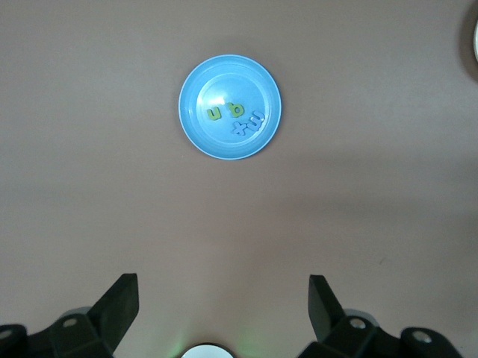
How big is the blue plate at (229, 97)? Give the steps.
Actual size ≈ 19.8 cm
Opposite edges: (230, 54), (230, 159)
Apparent size = 159 - 54 = 105 px
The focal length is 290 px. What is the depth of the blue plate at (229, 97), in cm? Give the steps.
Distance from the camera = focal length × actual size / apparent size = 290 × 19.8 / 105 = 54.7 cm
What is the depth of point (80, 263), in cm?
66.8
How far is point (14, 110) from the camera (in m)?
0.597
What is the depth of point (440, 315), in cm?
67.0
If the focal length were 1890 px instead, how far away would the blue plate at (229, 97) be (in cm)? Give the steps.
Distance from the camera = focal length × actual size / apparent size = 1890 × 19.8 / 105 = 356.4 cm
